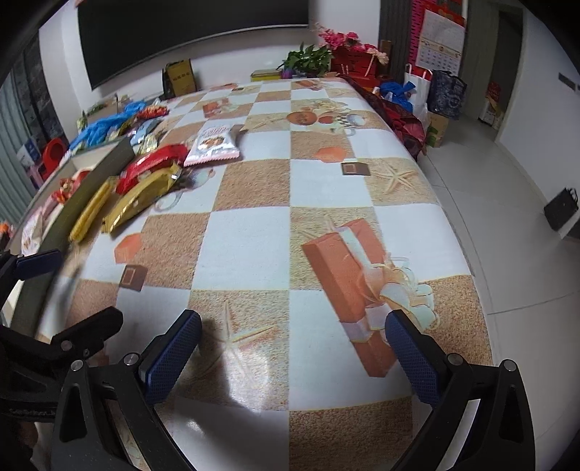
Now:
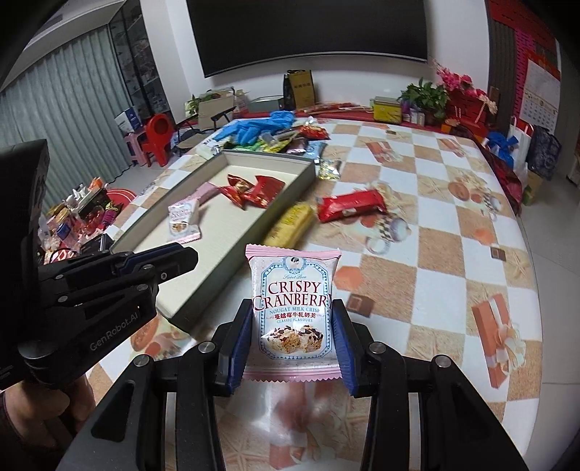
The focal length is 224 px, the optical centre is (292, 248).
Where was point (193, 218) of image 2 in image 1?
[35, 232]
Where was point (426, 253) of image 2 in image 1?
[229, 190]
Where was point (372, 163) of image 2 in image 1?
[197, 121]
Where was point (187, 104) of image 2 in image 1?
[79, 122]
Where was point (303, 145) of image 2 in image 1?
[137, 127]
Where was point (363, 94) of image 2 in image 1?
[245, 72]
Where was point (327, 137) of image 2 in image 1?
[166, 112]
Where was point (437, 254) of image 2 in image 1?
[246, 188]
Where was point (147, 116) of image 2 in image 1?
[44, 144]
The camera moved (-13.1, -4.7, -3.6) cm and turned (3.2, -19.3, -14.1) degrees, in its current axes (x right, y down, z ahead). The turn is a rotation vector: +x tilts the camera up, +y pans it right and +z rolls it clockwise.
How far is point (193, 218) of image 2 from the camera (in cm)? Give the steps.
Match in image 1: (35, 232)
Lens distortion: too large to triangulate
Estimated depth ~ 29.4 cm
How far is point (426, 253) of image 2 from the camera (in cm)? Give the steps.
Match in image 1: (229, 190)
Lens distortion: too large to triangulate
Estimated depth ~ 22.0 cm
